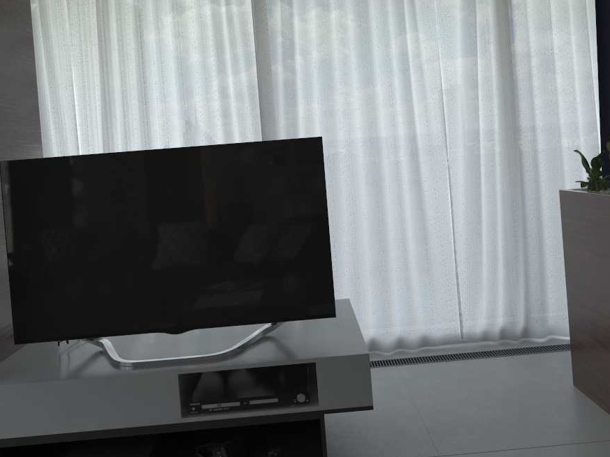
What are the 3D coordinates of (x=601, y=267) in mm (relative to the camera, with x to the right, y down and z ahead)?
(1270, 166, 2644)

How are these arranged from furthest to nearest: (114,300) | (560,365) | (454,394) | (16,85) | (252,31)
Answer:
(252,31) → (560,365) → (454,394) → (16,85) → (114,300)

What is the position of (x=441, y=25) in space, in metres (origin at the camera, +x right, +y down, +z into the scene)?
(0.82, -1.22, 3.60)

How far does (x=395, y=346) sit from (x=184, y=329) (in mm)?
1757

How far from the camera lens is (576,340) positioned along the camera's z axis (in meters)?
3.00

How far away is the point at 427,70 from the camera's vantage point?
12.0ft

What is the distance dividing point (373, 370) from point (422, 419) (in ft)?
2.30

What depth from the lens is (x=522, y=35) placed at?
3612mm

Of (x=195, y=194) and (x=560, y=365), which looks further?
(x=560, y=365)

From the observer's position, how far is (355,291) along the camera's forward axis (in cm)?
376

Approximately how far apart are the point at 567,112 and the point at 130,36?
2.70 m

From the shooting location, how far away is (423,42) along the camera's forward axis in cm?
363

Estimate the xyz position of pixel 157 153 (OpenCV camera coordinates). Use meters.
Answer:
(-0.56, -0.29, 2.35)

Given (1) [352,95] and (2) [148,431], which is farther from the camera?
(1) [352,95]

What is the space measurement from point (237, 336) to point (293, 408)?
1.50 feet

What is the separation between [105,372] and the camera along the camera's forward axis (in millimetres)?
2274

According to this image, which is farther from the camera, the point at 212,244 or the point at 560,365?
the point at 560,365

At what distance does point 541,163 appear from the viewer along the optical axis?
374 cm

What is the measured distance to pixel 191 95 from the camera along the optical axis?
12.0ft

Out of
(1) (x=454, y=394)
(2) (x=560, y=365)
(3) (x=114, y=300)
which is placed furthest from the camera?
(2) (x=560, y=365)

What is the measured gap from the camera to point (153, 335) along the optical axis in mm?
2725

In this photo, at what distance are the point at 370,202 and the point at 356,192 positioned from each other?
0.11 metres

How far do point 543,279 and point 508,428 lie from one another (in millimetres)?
1323
